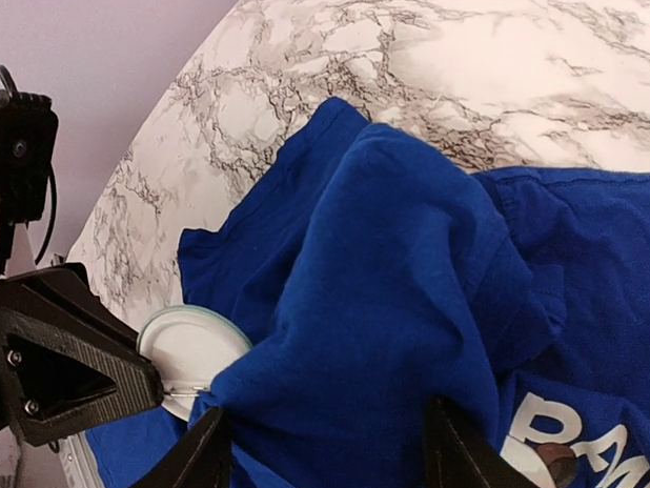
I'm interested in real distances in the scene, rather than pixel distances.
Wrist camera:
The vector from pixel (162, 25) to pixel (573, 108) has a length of 20.8 inches.
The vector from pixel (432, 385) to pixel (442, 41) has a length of 8.8 inches.
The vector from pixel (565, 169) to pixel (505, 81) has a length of 2.8 inches.
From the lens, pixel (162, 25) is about 17.0 inches away.
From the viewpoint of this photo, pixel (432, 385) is 3.6 inches away.
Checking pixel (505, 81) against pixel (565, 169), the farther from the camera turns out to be pixel (505, 81).
